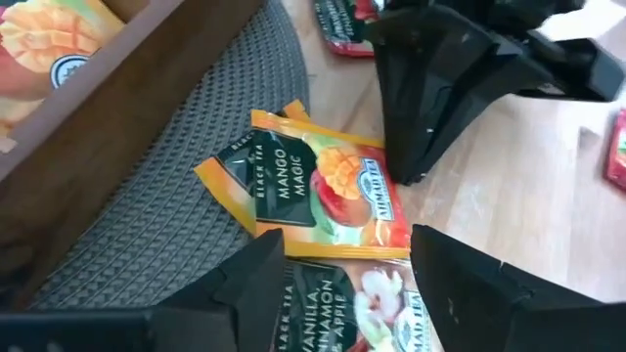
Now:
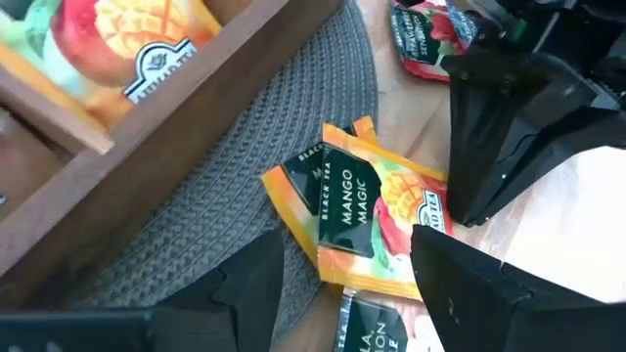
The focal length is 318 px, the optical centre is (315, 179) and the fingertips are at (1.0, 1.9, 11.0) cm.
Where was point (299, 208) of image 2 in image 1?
[236, 191]
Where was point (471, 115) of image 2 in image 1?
[395, 78]
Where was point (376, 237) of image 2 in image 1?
[316, 206]
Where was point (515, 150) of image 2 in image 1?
[435, 103]
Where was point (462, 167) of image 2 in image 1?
[394, 130]
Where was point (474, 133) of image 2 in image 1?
[400, 94]
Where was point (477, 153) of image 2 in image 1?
[403, 112]
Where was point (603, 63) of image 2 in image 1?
[496, 11]
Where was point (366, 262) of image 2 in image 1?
[308, 231]
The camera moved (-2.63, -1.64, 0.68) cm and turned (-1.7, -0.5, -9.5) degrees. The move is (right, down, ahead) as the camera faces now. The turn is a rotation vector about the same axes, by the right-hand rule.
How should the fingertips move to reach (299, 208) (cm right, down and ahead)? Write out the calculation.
Match in image 1: (236, 191)
Lens distortion: small
Corrected for the turn = (236, 191) rotated by (1.7, 0.5, 9.5) degrees = (239, 169)
Disparity in x = 239 − 299 = -60 px
Pixels from centre = 239 − 315 = -76 px
Depth = (focal length × move right − pixels from centre × move ahead) ÷ disparity = (318 × (-2.63) − (-76) × 0.68) ÷ (-60) = (-836.34 − (-51.68)) ÷ (-60) = -784.66 ÷ (-60) = 13.1 cm
Right of the camera = (x − centre x) × depth ÷ focal length = (299 − 315) × 13.1 ÷ 318 = -0.7 cm
Down from the camera = (y − centre y) × depth ÷ focal length = (208 − 179) × 13.1 ÷ 318 = 1.2 cm
From the fingertips = (right, down, depth) − fingertips = (-0.7, 1.2, 13.1) − (1.0, 1.9, 11.0) = (-1.7, -0.7, 2.1) cm
Would the fingertips close on that exact spot? no
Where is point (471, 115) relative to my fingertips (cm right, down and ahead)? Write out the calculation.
Match in image 1: (395, 78)
Lens distortion: small
Corrected for the turn = (395, 78) rotated by (1.7, 0.5, 9.5) degrees = (415, 82)
Disparity in x = 415 − 471 = -56 px
Pixels from centre = 415 − 315 = 100 px
Depth = (focal length × move right − pixels from centre × move ahead) ÷ disparity = (318 × (-2.63) − 100 × 0.68) ÷ (-56) = (-836.34 − 68) ÷ (-56) = -904.34 ÷ (-56) = 16.1 cm
Right of the camera = (x − centre x) × depth ÷ focal length = (471 − 315) × 16.1 ÷ 318 = 7.9 cm
Down from the camera = (y − centre y) × depth ÷ focal length = (115 − 179) × 16.1 ÷ 318 = -3.2 cm
From the fingertips = (right, down, depth) − fingertips = (7.9, -3.2, 16.1) − (1.0, 1.9, 11.0) = (6.9, -5.1, 5.1) cm
Would the fingertips close on that exact spot? no
